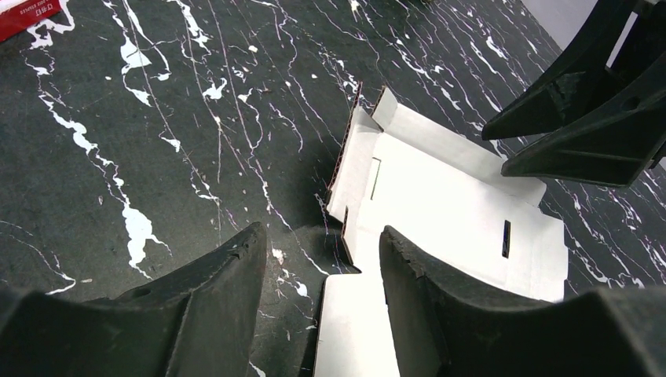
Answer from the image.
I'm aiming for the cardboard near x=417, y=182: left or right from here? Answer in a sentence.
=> For alignment with the cardboard near x=417, y=182, the direction of travel is right.
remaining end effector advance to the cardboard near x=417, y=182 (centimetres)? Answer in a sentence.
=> Moving straight along its axis, the tool tip reaches the level of the cardboard near x=417, y=182 after 7.8 cm.
